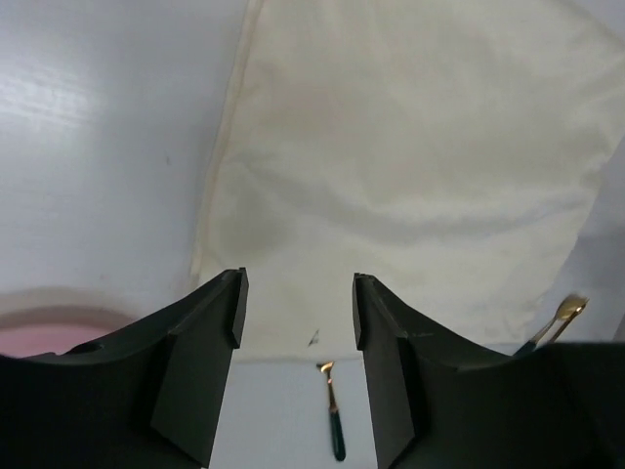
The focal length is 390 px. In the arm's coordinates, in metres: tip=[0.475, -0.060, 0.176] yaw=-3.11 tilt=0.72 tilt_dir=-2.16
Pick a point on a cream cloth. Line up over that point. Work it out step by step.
Cream cloth: pixel (417, 144)
Where the gripper would land: (210, 200)
Gap right in the image: about 0.187 m
Gap up in the image: about 0.035 m
Image right, in the arm's axes = (cos(yaw), sin(yaw)) = (cos(-3.11), sin(-3.11)) = (-1.000, -0.032)
Image up, in the arm's axes = (-sin(yaw), cos(yaw)) = (0.032, -1.000)
Move = gap right * image right + gap up * image up = 0.187 * (-1.000, -0.032) + 0.035 * (0.032, -1.000) = (-0.186, -0.041) m
Target = tip + move = (0.475, -0.060) + (-0.186, -0.041) = (0.289, -0.101) m
Length of the move = sqrt((-0.186)^2 + (-0.041)^2) = 0.190 m
Lined up to begin with (within 0.02 m)? 0.190 >= 0.02, so no
